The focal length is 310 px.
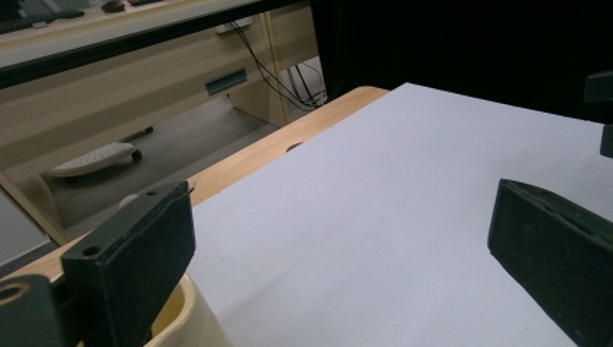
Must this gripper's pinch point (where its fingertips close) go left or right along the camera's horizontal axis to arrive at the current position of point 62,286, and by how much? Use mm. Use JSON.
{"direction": "left", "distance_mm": 55}

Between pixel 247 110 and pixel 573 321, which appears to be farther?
pixel 247 110

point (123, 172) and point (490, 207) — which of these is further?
point (123, 172)

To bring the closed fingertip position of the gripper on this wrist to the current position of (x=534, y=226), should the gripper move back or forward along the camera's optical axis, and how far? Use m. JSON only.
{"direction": "back", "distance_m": 0.038}

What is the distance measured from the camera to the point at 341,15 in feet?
4.256

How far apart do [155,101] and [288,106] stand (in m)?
0.718

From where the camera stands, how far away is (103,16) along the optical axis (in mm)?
1124

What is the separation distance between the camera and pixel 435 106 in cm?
49.4

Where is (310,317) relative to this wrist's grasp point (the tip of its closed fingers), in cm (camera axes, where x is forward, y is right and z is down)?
(13.4, -0.7, 10.6)

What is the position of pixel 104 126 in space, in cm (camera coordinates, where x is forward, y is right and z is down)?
(121.1, -78.7, -18.2)

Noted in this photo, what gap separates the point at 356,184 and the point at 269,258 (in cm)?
13.5

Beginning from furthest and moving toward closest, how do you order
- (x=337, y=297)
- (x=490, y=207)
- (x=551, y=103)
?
(x=551, y=103) → (x=490, y=207) → (x=337, y=297)

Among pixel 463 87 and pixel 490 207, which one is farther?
pixel 463 87

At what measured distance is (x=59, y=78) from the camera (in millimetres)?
1055

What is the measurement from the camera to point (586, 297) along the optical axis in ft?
0.209

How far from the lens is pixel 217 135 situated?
73.18 inches

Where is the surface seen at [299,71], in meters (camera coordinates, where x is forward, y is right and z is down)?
(1.847, -0.042, -0.599)

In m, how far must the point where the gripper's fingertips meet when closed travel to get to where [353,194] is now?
0.246

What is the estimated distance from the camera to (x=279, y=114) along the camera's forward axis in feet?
5.786

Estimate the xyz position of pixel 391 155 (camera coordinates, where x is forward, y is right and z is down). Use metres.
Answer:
(0.406, 0.109, -0.023)

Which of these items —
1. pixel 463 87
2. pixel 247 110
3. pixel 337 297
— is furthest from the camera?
pixel 247 110

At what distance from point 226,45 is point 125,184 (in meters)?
0.858

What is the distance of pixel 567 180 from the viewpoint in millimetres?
325

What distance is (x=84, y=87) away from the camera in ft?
3.644

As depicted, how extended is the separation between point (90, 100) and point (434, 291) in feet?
4.316

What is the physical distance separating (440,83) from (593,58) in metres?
0.542

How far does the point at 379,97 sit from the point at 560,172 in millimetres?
322
